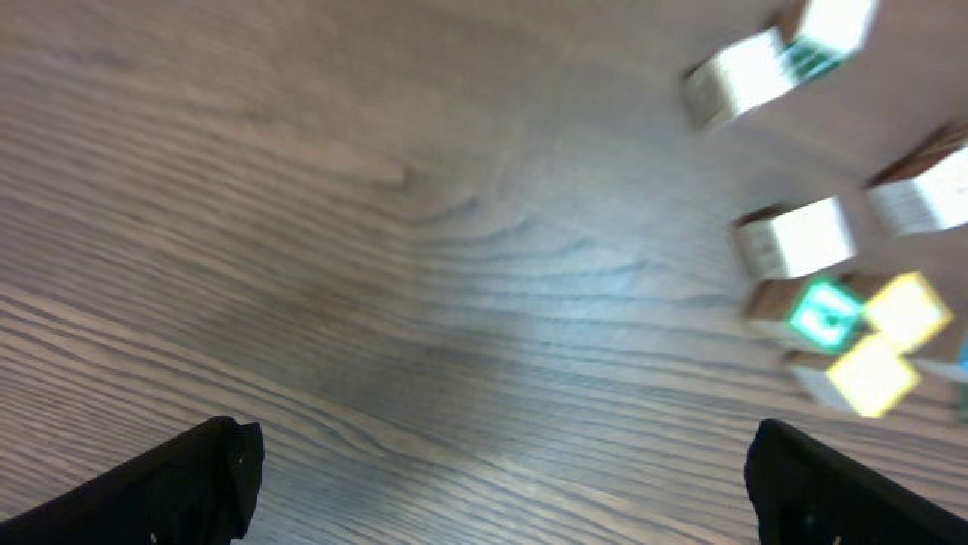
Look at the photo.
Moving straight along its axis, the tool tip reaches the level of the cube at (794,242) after 145 millimeters.
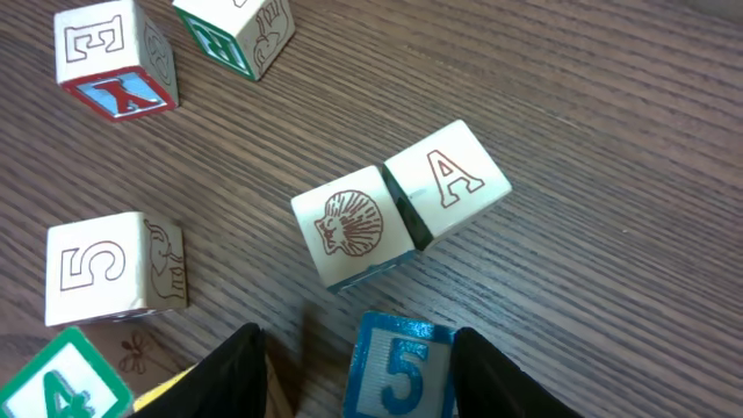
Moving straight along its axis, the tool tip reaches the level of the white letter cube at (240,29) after 80 millimeters.
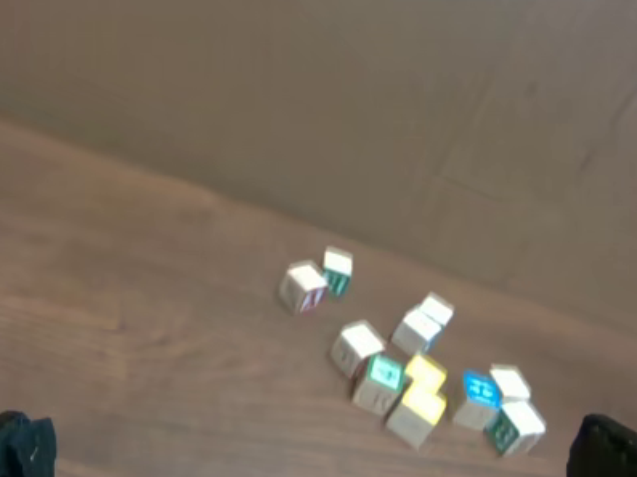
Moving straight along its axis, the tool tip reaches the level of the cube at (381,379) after 254 millimeters.
